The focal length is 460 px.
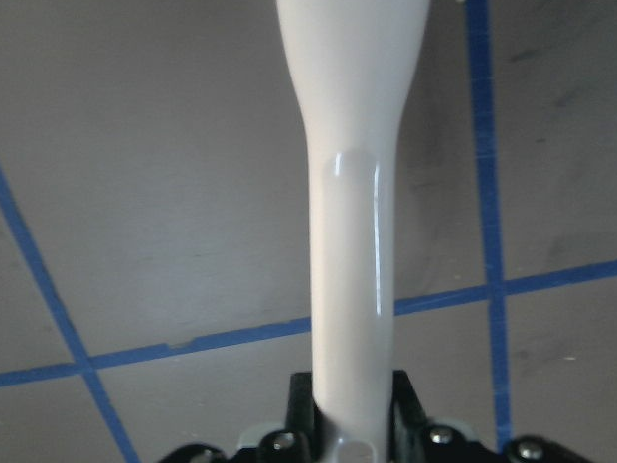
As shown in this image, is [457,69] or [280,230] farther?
[280,230]

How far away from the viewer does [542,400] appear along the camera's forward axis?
28.2 cm

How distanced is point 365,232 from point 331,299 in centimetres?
2.1

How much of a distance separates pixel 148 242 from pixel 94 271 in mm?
37

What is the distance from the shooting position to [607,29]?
200 millimetres

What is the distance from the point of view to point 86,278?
0.26 m

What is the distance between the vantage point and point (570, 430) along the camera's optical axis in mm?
291

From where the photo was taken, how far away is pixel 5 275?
259 millimetres

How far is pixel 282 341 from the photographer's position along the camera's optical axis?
0.886ft

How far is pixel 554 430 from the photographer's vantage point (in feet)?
0.96

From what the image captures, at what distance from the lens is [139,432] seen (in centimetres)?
30.2

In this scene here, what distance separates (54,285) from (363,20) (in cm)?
22.7

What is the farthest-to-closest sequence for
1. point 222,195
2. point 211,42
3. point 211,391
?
1. point 211,391
2. point 222,195
3. point 211,42

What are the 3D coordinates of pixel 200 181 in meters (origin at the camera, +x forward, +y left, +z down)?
(0.233, 0.055, -0.025)

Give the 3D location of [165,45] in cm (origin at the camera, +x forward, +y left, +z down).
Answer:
(20.9, 6.5, -8.4)

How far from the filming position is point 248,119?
0.22 m

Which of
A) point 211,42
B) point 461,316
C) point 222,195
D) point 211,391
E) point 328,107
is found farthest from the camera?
point 211,391

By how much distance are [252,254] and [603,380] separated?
0.733 feet

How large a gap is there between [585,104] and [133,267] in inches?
9.53

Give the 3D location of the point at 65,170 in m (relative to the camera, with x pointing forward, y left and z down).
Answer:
(0.234, 0.123, -0.031)

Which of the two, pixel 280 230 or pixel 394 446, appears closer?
pixel 394 446

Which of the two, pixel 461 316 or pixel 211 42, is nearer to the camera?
pixel 211 42
